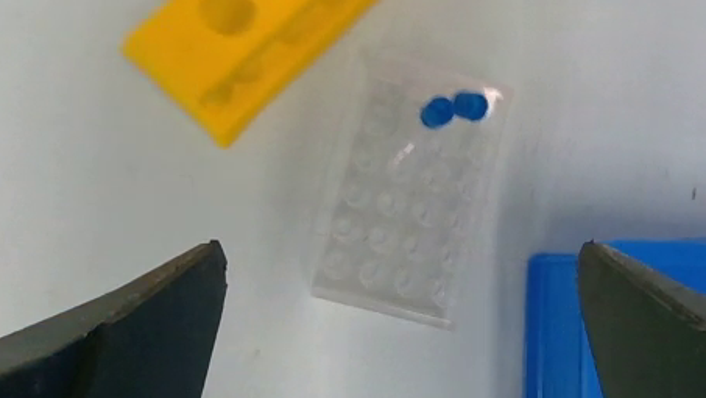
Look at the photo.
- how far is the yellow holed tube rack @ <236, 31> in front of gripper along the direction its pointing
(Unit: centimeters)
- 12.9 centimeters.
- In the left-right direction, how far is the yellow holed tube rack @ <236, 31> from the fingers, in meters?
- 0.069 meters to the left to line up with the yellow holed tube rack @ <236, 31>.
